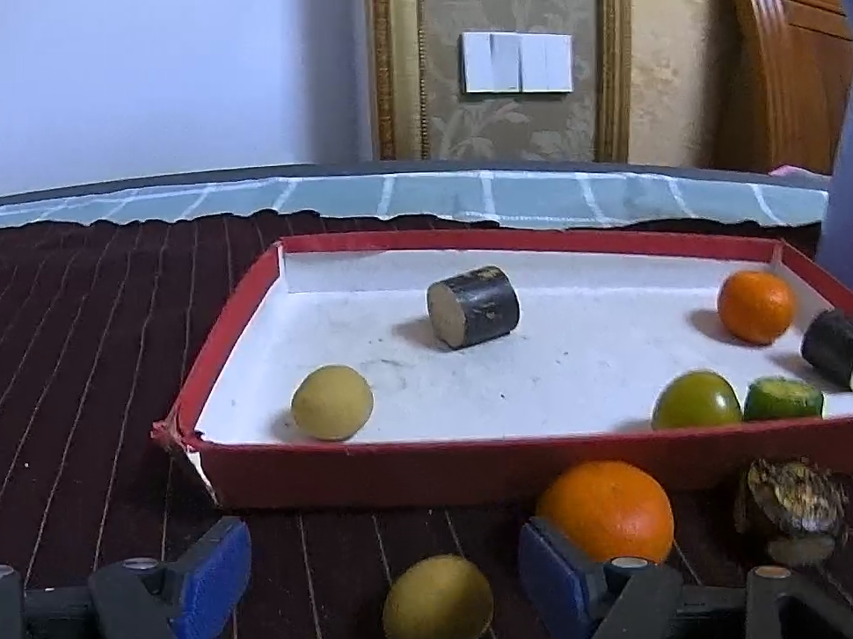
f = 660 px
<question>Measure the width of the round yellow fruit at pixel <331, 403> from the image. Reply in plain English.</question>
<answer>The round yellow fruit at pixel <331, 403> is approximately 0.030 m in width.</answer>
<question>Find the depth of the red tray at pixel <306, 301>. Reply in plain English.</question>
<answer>The distance between the lens and the red tray at pixel <306, 301> is 0.364 m.</answer>
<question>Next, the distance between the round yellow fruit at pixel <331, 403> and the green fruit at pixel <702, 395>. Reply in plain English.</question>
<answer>distance from the round yellow fruit at pixel <331, 403> to the green fruit at pixel <702, 395> is roughly 0.136 m</answer>
